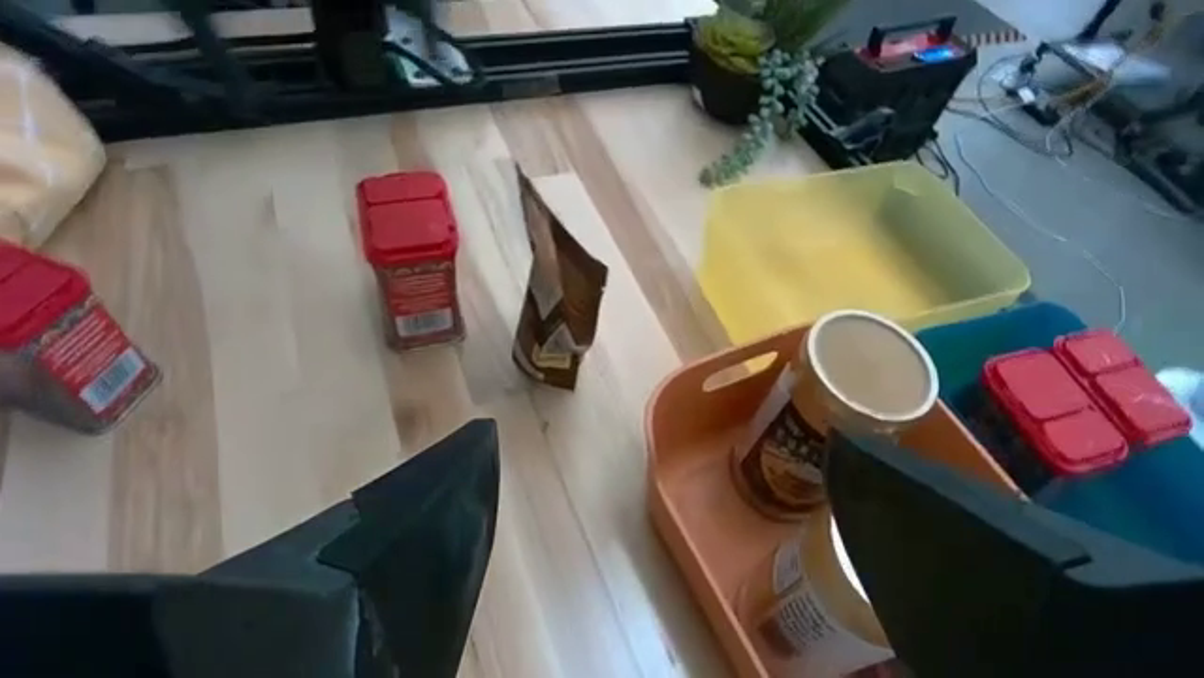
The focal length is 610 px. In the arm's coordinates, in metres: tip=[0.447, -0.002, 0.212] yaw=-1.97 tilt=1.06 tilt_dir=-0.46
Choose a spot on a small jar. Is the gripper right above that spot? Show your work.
Small jar: pixel (855, 385)
Where the gripper would land: below the image
Offset right in the image ≈ 0.102 m
Offset up in the image ≈ 0.094 m
Image right, in the arm's axes = (cos(yaw), sin(yaw)) = (cos(-1.97), sin(-1.97)) = (-0.389, -0.921)
Image up, in the arm's axes = (-sin(yaw), cos(yaw)) = (0.921, -0.389)
Move = offset right · image right + offset up · image up = 0.102 · (-0.389, -0.921) + 0.094 · (0.921, -0.389) = (0.047, -0.131) m
Goal = tip + move = (0.447, -0.002) + (0.047, -0.131) = (0.494, -0.133) m
Distance to move = √(0.047² + (-0.131)²) = 0.139 m
Lined up (within 0.02 m)? 0.139 ≥ 0.02, so no
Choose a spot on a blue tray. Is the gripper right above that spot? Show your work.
Blue tray: pixel (1139, 500)
Where the gripper would land: below the image
Offset right in the image ≈ 0.313 m
Offset up in the image ≈ 0.099 m
Image right, in the arm's axes = (cos(yaw), sin(yaw)) = (cos(-1.97), sin(-1.97)) = (-0.389, -0.921)
Image up, in the arm's axes = (-sin(yaw), cos(yaw)) = (0.921, -0.389)
Move = offset right · image right + offset up · image up = 0.313 · (-0.389, -0.921) + 0.099 · (0.921, -0.389) = (-0.031, -0.327) m
Goal = tip + move = (0.447, -0.002) + (-0.031, -0.327) = (0.416, -0.329) m
Distance to move = √((-0.031)² + (-0.327)²) = 0.328 m
Lined up (within 0.02 m)? 0.328 ≥ 0.02, so no
